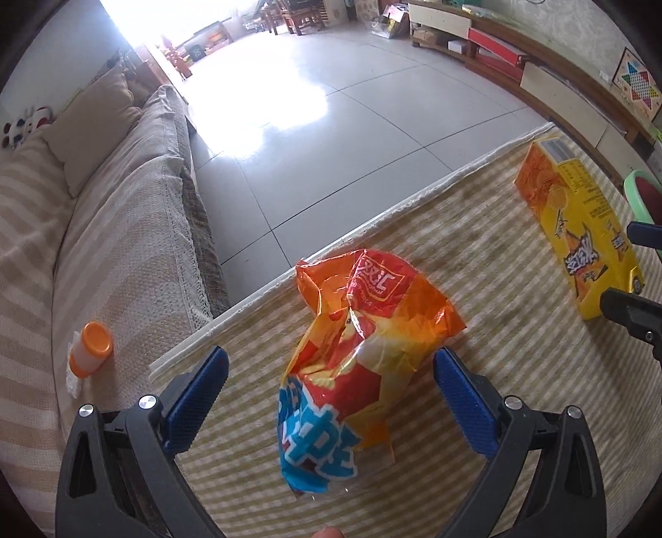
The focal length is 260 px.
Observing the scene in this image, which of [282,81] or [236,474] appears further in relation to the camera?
[282,81]

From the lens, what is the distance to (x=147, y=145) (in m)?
0.52

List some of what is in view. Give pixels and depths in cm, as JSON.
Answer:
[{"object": "crumpled orange snack bag", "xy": [356, 364], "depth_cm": 9.3}, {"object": "checked worktop", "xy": [476, 257], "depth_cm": 15.9}, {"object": "sofa", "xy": [124, 232], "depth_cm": 36.2}]

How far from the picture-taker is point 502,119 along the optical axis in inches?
29.90

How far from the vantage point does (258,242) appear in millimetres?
765

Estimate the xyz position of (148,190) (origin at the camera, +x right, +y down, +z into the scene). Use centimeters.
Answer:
(-37.2, -18.0, 39.7)

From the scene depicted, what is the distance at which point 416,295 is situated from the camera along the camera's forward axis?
135mm

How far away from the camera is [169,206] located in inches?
15.76

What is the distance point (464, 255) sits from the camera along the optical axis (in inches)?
6.36

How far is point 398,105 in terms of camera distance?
2.894ft

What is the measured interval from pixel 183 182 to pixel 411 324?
0.59m

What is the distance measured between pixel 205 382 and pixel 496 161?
10.58 inches

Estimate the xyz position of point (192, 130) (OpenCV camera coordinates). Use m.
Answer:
(-0.821, -0.875, 1.151)

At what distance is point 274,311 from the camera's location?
0.577ft

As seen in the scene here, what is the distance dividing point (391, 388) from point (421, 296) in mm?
59

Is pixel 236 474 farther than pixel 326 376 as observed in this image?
Yes

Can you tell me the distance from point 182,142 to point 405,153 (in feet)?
2.51

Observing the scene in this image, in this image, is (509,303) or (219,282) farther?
(219,282)
